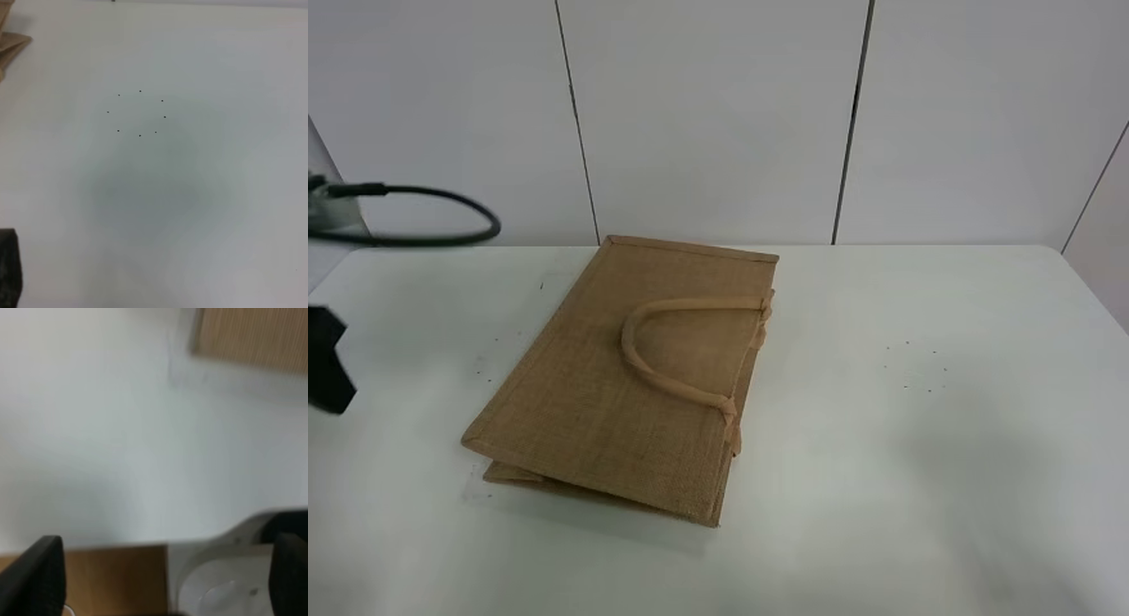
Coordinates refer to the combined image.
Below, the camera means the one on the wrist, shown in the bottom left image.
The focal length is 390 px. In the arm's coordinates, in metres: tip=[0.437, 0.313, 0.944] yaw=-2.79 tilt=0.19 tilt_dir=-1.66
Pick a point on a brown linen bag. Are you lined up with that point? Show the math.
Brown linen bag: at (281, 341)
Spot straight below the gripper: (137, 438)
Offset right in the image ≈ 0.112 m
Offset up in the image ≈ 0.081 m
Image right, in the arm's axes = (cos(yaw), sin(yaw)) = (cos(-2.79), sin(-2.79)) = (-0.939, -0.344)
Image up, in the arm's axes = (-sin(yaw), cos(yaw)) = (0.344, -0.939)
Move = offset right × image right + offset up × image up = 0.112 × (-0.939, -0.344) + 0.081 × (0.344, -0.939) = (-0.077, -0.115) m
New position = tip + move = (0.437, 0.313) + (-0.077, -0.115) = (0.360, 0.198) m
Length of the move = √((-0.077)² + (-0.115)²) = 0.138 m
Lined up (within 0.02 m)? 0.138 ≥ 0.02, so no
